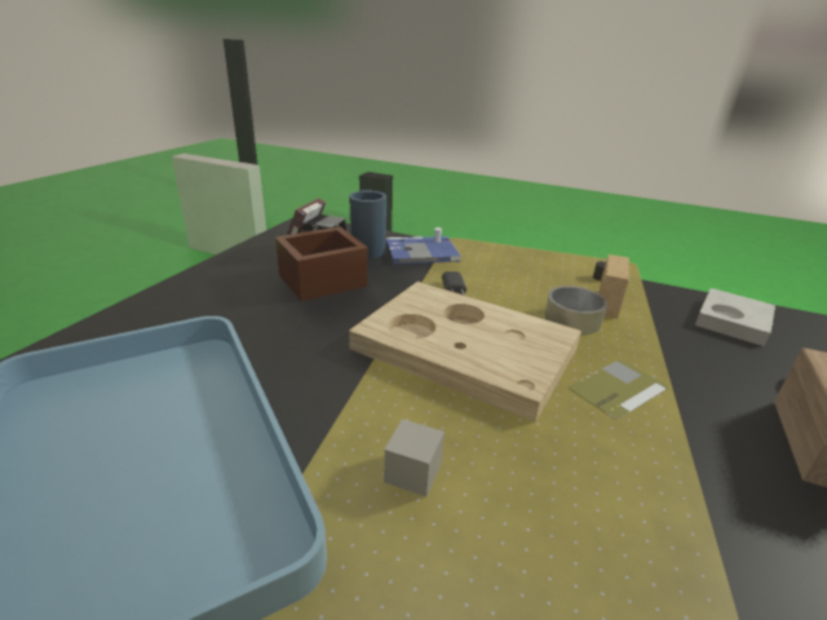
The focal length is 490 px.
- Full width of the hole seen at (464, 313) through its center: 4.6cm
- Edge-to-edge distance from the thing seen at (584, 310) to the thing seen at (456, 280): 9.8cm
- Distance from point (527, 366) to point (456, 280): 19.6cm
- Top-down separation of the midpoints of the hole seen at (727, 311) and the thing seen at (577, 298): 18.4cm
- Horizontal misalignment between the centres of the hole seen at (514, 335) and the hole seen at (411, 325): 10.7cm
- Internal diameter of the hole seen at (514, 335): 2.2cm
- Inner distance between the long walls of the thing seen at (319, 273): 6.4cm
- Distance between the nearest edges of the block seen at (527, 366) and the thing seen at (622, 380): 1.1cm
